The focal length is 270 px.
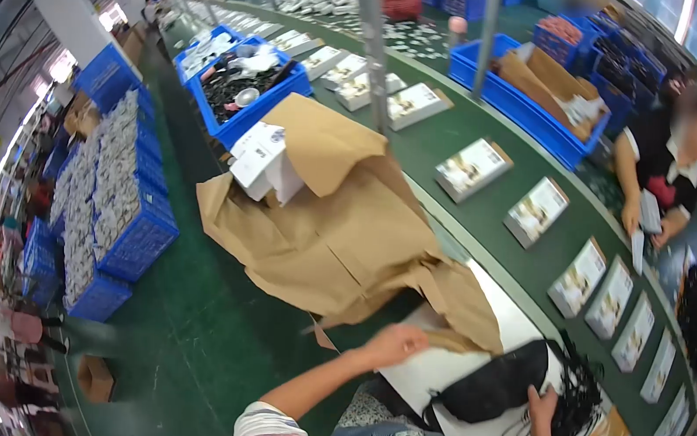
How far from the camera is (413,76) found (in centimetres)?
99.3

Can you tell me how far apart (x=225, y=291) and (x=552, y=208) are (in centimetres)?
186.5

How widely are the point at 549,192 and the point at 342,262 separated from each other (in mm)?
619

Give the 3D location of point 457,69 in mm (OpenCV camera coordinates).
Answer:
(423, -576, 870)

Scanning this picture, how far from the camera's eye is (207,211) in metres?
0.700

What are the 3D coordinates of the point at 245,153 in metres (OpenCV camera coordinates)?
(-0.284, -0.177, 0.691)

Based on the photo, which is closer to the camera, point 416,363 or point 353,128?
point 416,363

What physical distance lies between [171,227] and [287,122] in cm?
182.2

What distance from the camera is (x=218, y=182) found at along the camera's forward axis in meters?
0.733

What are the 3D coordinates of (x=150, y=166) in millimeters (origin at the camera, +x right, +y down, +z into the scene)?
(-1905, -485, 2050)

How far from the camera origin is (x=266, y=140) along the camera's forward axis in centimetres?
68.4

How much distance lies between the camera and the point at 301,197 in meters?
0.809

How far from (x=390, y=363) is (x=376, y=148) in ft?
1.499

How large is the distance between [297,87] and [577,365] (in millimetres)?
1304

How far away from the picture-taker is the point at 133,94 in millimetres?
2793

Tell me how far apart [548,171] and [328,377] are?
41.80 inches

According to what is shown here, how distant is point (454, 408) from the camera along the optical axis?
1.536 ft

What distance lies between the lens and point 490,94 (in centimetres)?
78.2

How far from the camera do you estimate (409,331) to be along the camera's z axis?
17.93 inches
